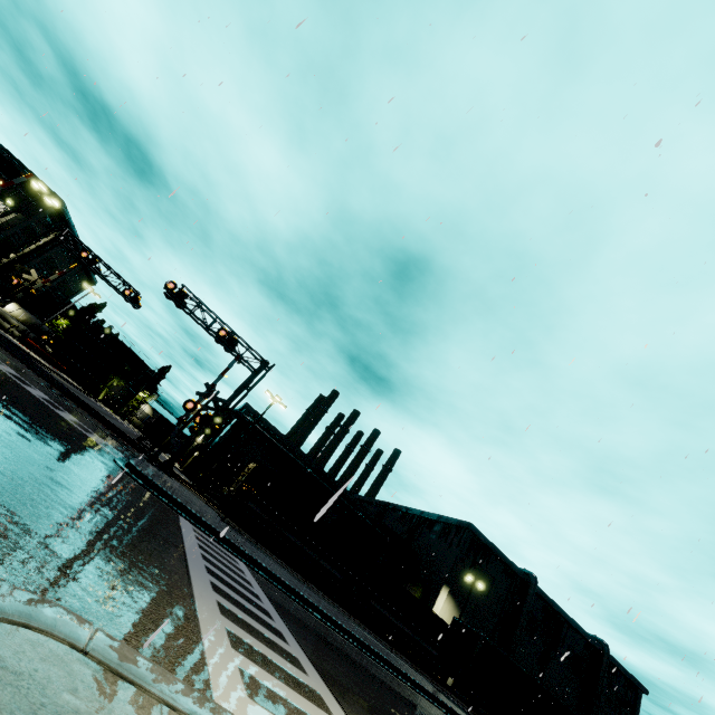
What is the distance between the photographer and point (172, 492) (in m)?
13.6

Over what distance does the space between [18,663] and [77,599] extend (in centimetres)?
179

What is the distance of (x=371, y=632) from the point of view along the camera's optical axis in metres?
24.8

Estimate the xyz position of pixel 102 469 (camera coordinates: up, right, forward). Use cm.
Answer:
(-289, -658, 921)

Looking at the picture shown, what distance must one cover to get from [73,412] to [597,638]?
70.5m

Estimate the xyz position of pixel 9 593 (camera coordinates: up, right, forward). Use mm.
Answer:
(-1274, -1877, 1928)

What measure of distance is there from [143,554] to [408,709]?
9052 mm

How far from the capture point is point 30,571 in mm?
2904

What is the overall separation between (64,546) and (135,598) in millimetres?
919

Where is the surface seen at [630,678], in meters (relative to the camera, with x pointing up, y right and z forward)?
(-46.80, 39.80, 52.09)

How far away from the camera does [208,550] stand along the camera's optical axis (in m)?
9.77

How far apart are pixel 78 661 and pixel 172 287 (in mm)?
23169

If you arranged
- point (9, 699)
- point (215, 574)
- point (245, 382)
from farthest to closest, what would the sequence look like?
point (245, 382) > point (215, 574) > point (9, 699)

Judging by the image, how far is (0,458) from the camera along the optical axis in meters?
4.71

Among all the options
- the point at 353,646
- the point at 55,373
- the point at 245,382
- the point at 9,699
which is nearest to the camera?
the point at 9,699

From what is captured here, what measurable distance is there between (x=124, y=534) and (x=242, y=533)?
61.5 ft

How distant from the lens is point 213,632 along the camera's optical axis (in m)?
4.57

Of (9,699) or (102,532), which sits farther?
(102,532)

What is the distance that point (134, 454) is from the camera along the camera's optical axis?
2034 cm

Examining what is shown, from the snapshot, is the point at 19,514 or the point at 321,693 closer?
the point at 19,514

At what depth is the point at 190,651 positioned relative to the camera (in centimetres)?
364

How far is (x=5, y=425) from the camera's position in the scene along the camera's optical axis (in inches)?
250
